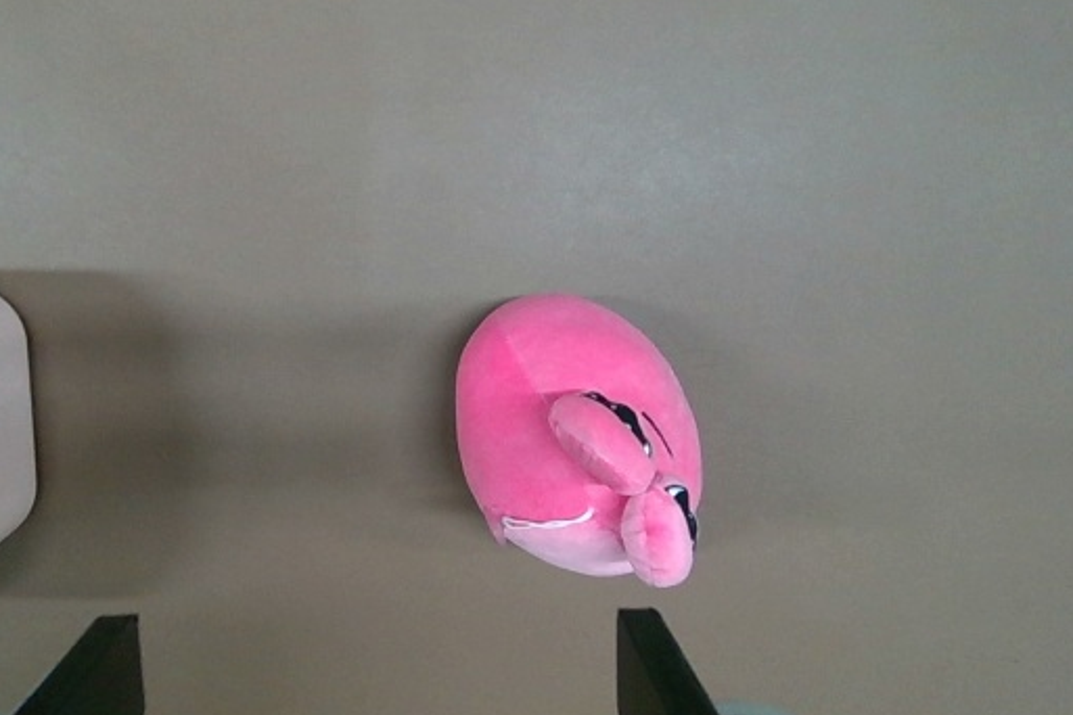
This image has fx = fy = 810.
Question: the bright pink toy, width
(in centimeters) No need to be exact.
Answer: To fit around the bright pink toy, the fingers should spread 15 centimeters.

